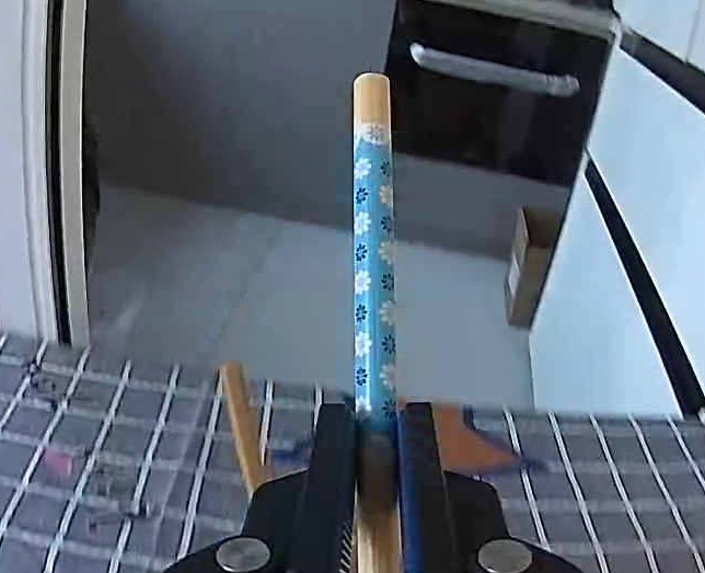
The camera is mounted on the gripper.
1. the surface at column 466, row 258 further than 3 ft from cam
Yes.
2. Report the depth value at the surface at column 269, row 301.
Roughly 5.5 ft.
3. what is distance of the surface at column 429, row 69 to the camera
Roughly 5.8 ft.
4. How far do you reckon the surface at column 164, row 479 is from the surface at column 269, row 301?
Roughly 4.1 ft.
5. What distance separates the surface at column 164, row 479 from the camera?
Roughly 1.4 ft.
